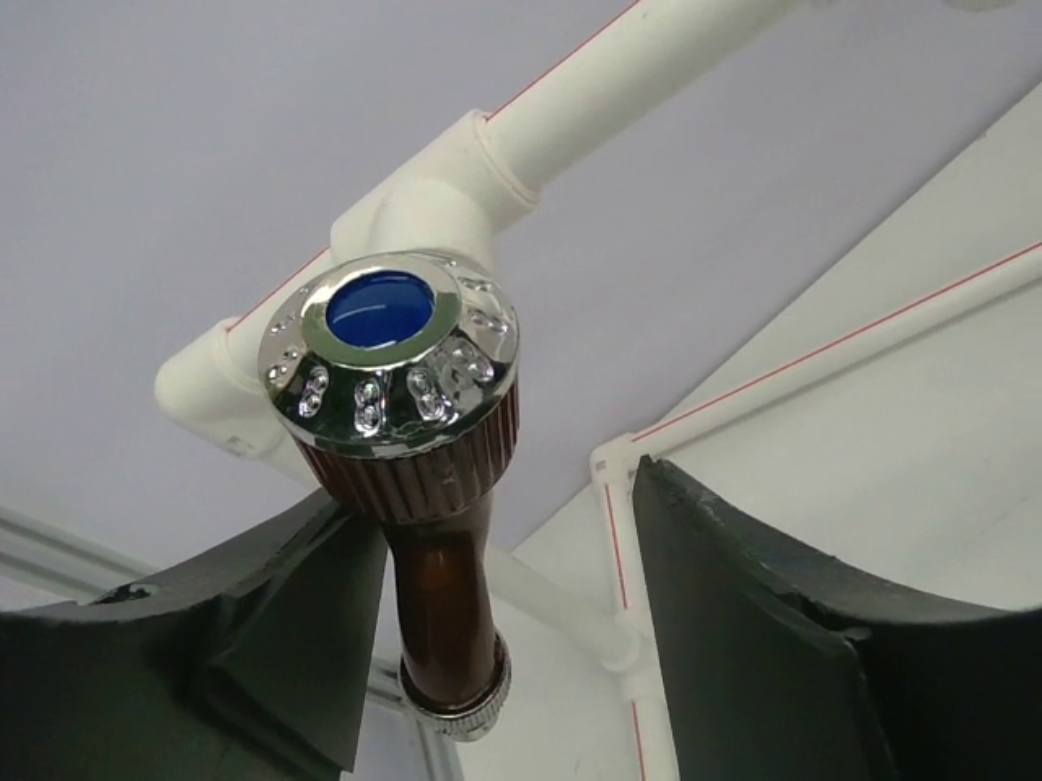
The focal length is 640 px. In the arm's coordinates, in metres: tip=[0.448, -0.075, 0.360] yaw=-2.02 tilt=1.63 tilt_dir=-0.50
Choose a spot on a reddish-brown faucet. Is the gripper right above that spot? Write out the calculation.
Reddish-brown faucet: pixel (427, 488)
Spot straight below the gripper: (903, 777)
Gap right in the image: about 0.012 m, after correcting for the viewing angle (in raw pixels, the point is left of the landing spot)
Gap up in the image: about -0.032 m, after correcting for the viewing angle (in raw pixels, the point is above the landing spot)
Image right, in the arm's axes = (cos(yaw), sin(yaw)) = (cos(-2.02), sin(-2.02)) = (-0.434, -0.901)
Image up, in the arm's axes = (-sin(yaw), cos(yaw)) = (0.901, -0.434)
Move = gap right * image right + gap up * image up = 0.012 * (-0.434, -0.901) + (-0.032) * (0.901, -0.434) = (-0.034, 0.003) m
Target = tip + move = (0.448, -0.075) + (-0.034, 0.003) = (0.414, -0.072) m
Distance to move = sqrt((-0.034)^2 + 0.003^2) = 0.034 m
Lined up (within 0.02 m)? 0.034 >= 0.02, so no
